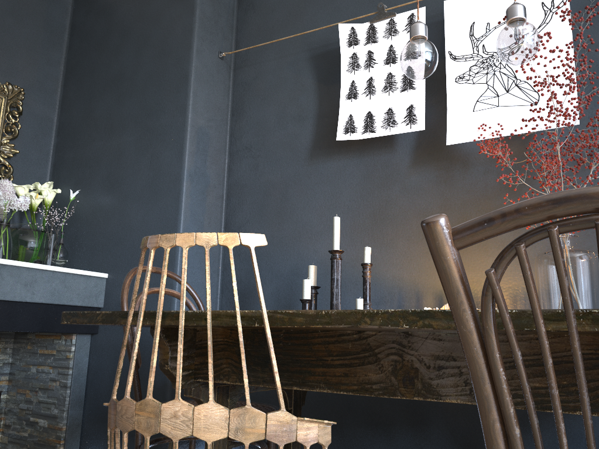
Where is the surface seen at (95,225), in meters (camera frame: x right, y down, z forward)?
(-1.09, 0.00, 2.77)

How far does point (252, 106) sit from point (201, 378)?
1.77 m

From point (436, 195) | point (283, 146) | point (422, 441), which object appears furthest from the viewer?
point (283, 146)

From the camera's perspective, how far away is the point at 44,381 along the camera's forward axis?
2560 mm

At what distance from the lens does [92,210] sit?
281 centimetres

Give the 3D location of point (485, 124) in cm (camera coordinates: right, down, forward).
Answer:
(69, -37, 193)

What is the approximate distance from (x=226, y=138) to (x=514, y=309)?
2249 millimetres

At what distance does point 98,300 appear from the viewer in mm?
2585

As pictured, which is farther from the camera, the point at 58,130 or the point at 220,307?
the point at 58,130

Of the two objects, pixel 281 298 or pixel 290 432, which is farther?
pixel 281 298

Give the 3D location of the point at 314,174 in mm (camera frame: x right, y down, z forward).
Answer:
(69, -238, 2459)

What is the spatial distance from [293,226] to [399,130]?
0.67 m

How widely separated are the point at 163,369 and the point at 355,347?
485 mm

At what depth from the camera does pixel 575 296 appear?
1.50m

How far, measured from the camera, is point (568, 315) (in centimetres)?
49

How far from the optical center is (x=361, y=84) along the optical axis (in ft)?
7.56

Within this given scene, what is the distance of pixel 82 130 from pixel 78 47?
1.91 feet

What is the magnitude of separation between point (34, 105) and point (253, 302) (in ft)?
5.88

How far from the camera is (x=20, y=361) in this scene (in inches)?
106

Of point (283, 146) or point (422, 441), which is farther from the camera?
point (283, 146)

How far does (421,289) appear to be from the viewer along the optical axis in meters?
2.08

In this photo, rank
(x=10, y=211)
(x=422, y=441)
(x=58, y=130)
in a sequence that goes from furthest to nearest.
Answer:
1. (x=58, y=130)
2. (x=10, y=211)
3. (x=422, y=441)

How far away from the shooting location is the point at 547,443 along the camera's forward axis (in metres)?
1.74
